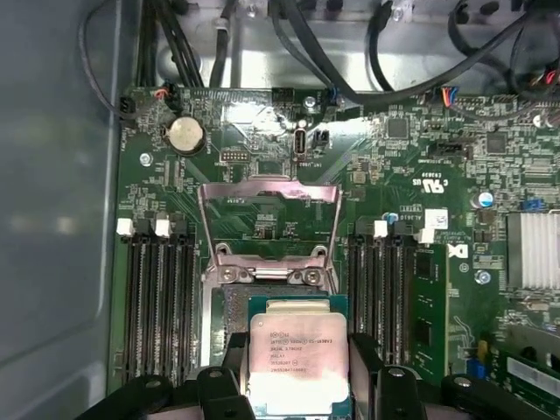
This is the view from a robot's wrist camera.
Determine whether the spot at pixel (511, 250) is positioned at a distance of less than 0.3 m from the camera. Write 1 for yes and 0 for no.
1
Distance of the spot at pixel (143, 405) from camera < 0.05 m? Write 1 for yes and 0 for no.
0
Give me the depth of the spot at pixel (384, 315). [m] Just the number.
0.193
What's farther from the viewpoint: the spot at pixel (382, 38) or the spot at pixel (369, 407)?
spot at pixel (382, 38)
